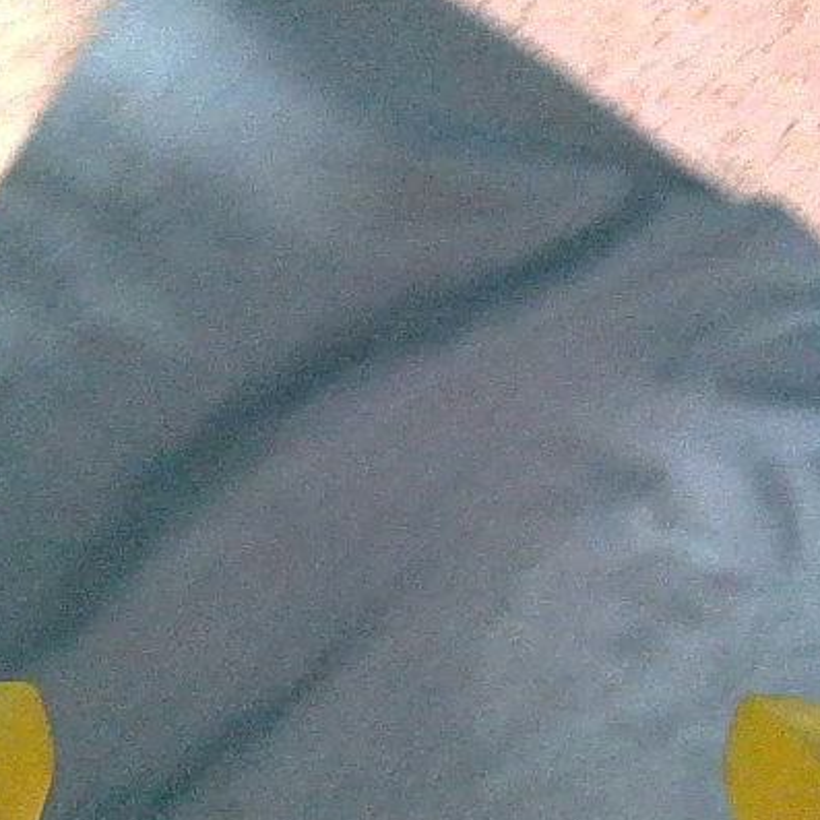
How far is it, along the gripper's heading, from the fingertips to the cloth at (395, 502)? About 4.8 in
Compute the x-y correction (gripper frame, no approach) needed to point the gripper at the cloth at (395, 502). Right 0.1 in / down 1.7 in
